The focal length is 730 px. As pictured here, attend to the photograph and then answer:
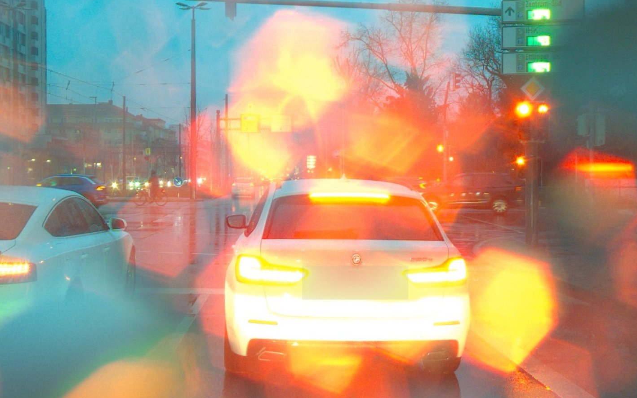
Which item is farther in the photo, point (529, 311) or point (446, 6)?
point (446, 6)

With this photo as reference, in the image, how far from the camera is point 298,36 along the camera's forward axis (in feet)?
223

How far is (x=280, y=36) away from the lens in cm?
6798

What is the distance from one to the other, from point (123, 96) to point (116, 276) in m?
42.2

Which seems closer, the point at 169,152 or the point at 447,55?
the point at 447,55

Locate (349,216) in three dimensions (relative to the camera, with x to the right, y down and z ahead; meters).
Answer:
(0.21, 0.11, 4.93)

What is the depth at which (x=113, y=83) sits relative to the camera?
48.0m

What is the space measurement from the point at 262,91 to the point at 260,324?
65.1 m

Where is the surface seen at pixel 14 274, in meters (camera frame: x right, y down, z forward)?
(-2.14, 0.51, 5.10)

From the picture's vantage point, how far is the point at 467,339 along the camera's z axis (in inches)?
191

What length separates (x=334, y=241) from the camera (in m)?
4.90

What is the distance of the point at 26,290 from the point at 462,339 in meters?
3.04

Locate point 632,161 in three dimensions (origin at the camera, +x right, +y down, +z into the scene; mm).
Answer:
(6865, -801, 16048)

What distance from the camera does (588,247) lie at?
53.5 ft

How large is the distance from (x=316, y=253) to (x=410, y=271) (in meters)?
0.64

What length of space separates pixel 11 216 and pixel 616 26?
1423 centimetres

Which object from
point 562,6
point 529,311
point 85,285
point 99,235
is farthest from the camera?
point 562,6

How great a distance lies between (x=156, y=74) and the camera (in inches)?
1881

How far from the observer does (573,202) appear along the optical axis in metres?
37.6

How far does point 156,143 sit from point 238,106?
21.0m

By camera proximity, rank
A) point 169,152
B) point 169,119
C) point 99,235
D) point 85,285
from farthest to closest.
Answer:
point 169,119 → point 169,152 → point 99,235 → point 85,285

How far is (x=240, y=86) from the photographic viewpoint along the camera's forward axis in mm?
68486

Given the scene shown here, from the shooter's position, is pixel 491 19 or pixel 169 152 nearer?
pixel 491 19
